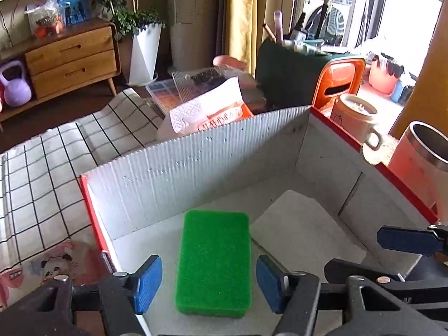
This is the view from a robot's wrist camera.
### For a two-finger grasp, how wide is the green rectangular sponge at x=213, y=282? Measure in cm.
Best guess: 6.7 cm.

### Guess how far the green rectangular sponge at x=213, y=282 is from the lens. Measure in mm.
Around 234 mm.

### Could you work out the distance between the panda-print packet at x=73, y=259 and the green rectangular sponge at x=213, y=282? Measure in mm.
~150 mm

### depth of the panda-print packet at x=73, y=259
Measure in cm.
Somewhere near 25.6 cm.

